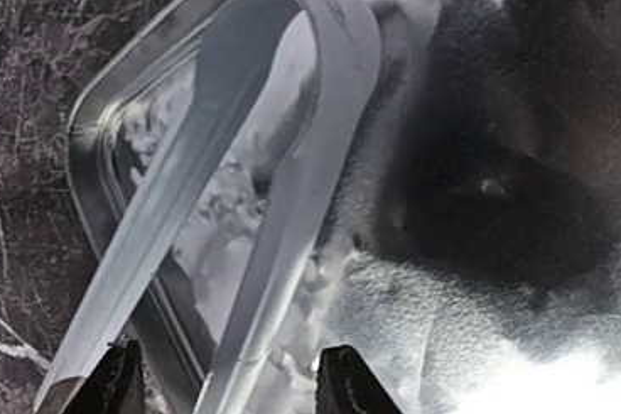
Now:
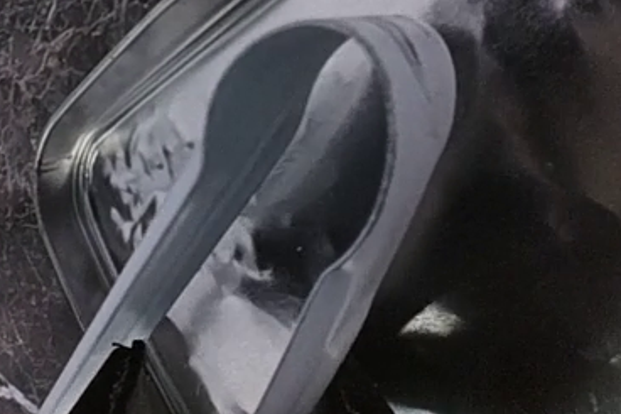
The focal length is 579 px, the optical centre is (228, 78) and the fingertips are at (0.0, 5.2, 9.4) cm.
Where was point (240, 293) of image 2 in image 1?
[242, 238]
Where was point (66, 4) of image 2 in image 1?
out of view
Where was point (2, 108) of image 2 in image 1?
[33, 86]
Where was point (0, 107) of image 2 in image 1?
[31, 84]
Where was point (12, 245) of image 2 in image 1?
[36, 209]
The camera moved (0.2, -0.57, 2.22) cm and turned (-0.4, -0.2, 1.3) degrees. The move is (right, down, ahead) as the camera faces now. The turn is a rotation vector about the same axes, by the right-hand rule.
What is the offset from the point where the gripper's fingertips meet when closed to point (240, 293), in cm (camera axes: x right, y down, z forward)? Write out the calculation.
In image 1: (242, 238)
Lens distortion: small
Without the rotation = (242, 238) rotated by (0.4, 0.2, -1.3) degrees = (248, 233)
Parallax in y = 233 − 293 = -60 px
Pixels from centre = 233 − 78 = 155 px
Depth = (focal length × move down − pixels from centre × move ahead) / parallax = (579 × (-0.57) − 155 × 2.22) / (-60) = (-330.03 − 344.1) / (-60) = -674.13 / (-60) = 11.2 cm
Right of the camera = (x − centre x) × depth / focal length = (240 − 228) × 11.2 / 579 = 0.2 cm
Down from the camera = (y − centre y) × depth / focal length = (293 − 78) × 11.2 / 579 = 4.2 cm
Offset = (right, down, depth) − fingertips = (0.2, 4.2, 11.2) − (0.0, 5.2, 9.4) = (0.2, -1.0, 1.8) cm
Between the fingers? no
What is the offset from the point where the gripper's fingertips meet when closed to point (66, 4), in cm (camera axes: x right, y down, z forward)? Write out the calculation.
In image 1: out of view, so can't triangulate
Estimated depth ≈ 12.8 cm
Right of the camera = (x − centre x) × depth / focal length = (66 − 228) × 12.8 / 579 = -3.6 cm
Down from the camera = (y − centre y) × depth / focal length = (4 − 78) × 12.8 / 579 = -1.6 cm
Offset = (right, down, depth) − fingertips = (-3.6, -1.6, 12.8) − (0.0, 5.2, 9.4) = (-3.6, -6.8, 3.4) cm
Between the fingers? no
